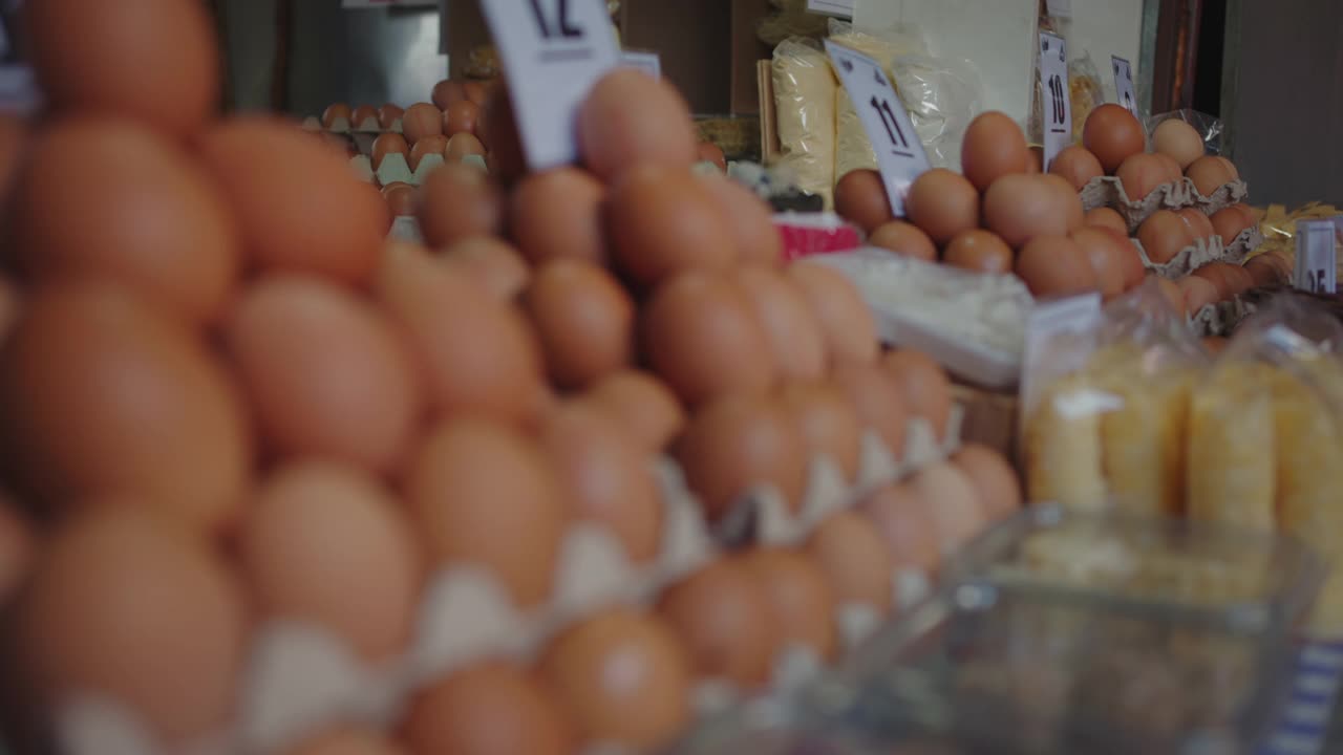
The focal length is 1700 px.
the paper tag located at x=882, y=123 distance to camera (cm): 100.7
viewer distance to the egg carton located at x=1158, y=197 (cm): 113.4
camera range to the surface at x=259, y=30 (cm): 201.9
lens-to-plastic bag located at x=806, y=114 distance (cm): 152.1
the surface at x=1137, y=328 distance from lens (cm): 84.8
distance camera to the surface at x=471, y=444 (cm): 60.6
camera depth of the surface at x=1111, y=626 (cm): 67.0
